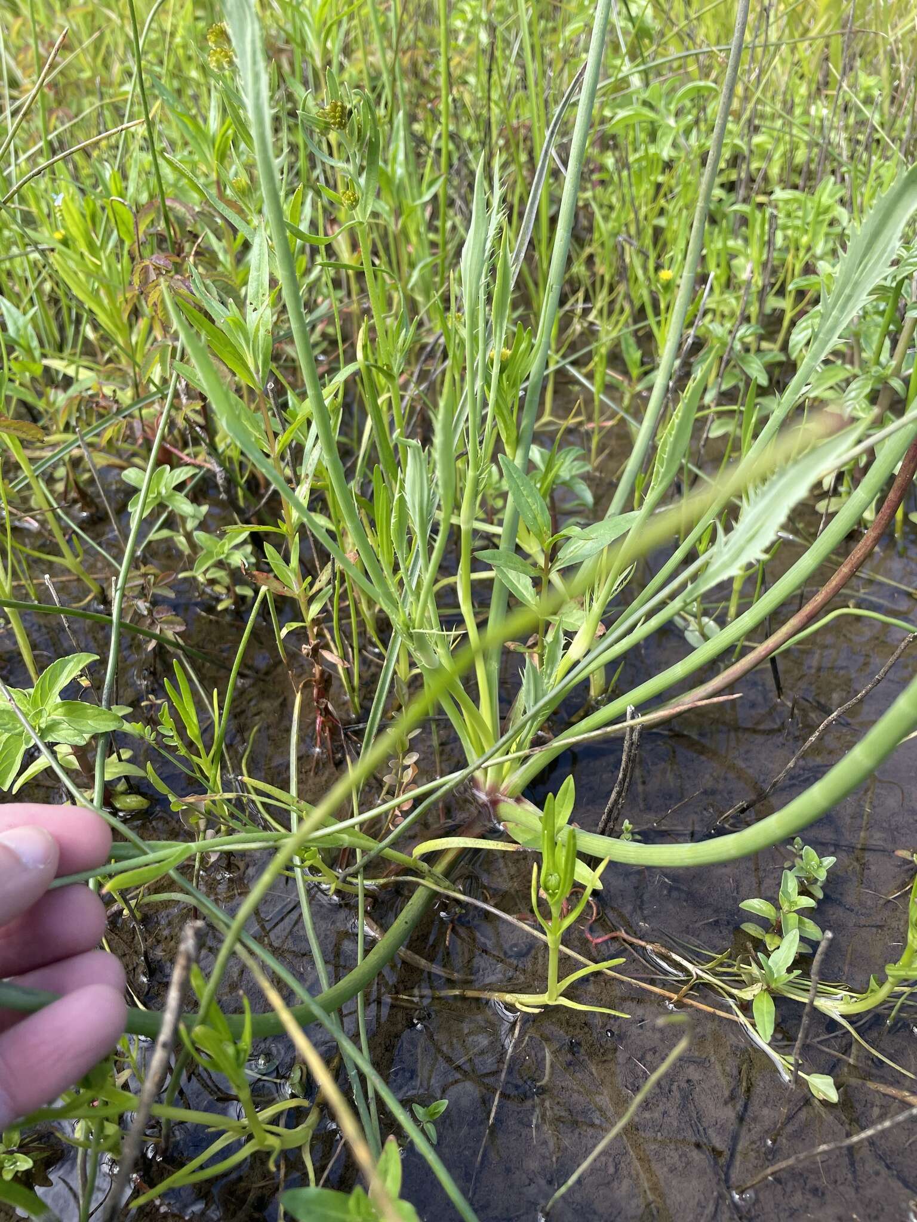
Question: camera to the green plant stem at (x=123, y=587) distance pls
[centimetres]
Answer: 57.3 centimetres.

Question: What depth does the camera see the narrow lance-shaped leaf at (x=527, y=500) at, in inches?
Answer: 21.0 inches.

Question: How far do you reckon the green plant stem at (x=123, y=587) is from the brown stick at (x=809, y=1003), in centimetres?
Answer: 41.3 centimetres.

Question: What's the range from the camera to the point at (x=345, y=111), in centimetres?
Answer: 50.5 centimetres.

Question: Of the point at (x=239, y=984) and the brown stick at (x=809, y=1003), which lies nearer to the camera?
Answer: The brown stick at (x=809, y=1003).

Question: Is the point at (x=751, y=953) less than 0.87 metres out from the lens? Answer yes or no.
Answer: Yes.

